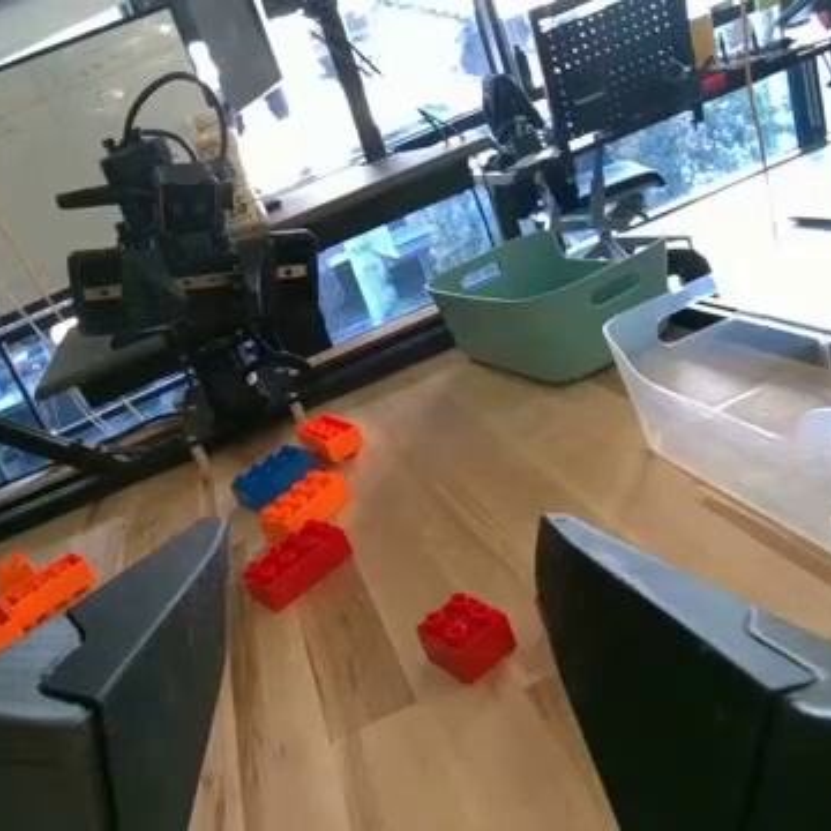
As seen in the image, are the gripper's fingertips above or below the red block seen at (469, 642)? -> above
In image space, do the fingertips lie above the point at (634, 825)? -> yes
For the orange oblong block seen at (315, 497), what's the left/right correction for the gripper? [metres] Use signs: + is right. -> -0.016
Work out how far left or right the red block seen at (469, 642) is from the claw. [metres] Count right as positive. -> 0.056
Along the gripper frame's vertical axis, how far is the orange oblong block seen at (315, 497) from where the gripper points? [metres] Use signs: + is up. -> -0.184
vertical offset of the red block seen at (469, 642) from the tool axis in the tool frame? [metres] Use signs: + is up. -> -0.158
